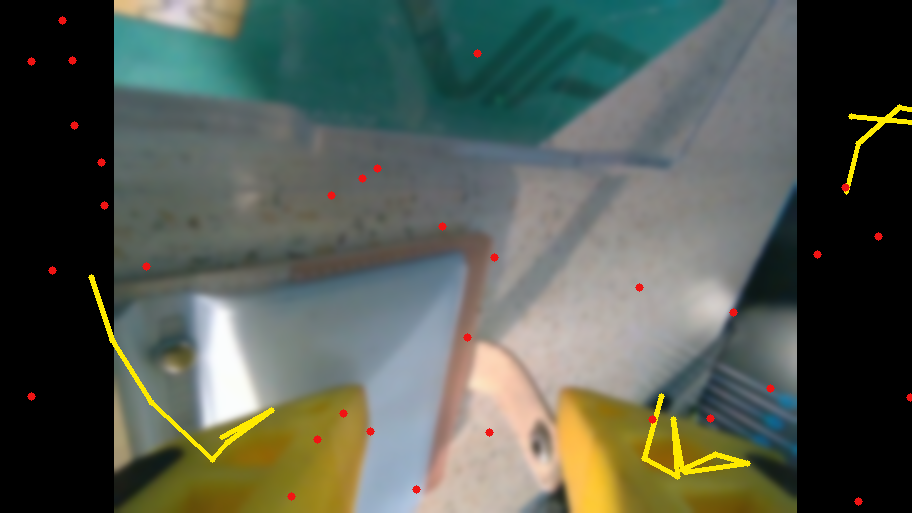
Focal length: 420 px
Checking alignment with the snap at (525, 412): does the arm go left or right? right
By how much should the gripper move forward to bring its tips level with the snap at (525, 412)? about 27 millimetres
